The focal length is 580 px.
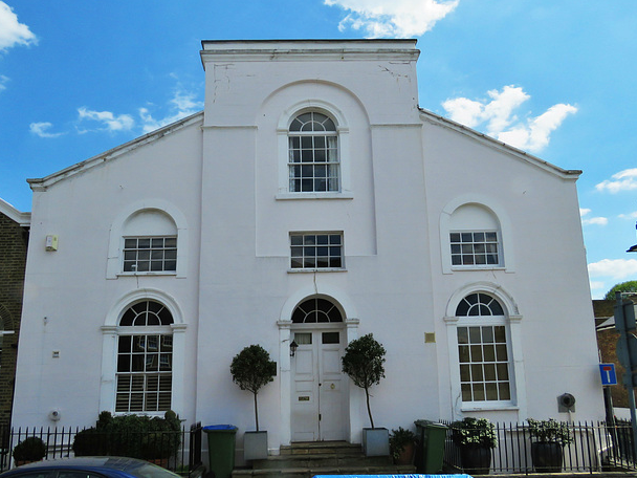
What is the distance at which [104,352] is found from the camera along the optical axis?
12635 mm

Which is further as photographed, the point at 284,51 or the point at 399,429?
the point at 284,51

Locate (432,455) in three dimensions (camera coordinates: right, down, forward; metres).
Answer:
(2.22, 4.22, 11.21)

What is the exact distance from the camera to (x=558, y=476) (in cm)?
1068

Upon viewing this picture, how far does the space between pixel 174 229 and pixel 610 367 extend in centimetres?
1020

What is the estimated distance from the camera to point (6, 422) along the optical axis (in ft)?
41.3

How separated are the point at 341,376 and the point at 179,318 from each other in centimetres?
382

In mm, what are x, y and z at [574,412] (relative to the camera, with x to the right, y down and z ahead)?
(5635, 3813, 12636)

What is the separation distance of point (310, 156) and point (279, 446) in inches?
261

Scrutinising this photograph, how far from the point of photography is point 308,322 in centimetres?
1311

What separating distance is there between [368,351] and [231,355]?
2.97m

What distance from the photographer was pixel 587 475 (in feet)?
34.9

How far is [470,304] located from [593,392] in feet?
10.6

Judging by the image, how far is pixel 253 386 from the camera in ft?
39.0

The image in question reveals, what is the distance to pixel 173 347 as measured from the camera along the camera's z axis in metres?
12.7

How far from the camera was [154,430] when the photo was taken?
11.4m

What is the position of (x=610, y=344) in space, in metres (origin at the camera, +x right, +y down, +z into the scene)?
(12.77, 4.61, 25.14)

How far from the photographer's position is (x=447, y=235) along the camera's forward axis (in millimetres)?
13411

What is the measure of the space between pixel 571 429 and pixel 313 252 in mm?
6805
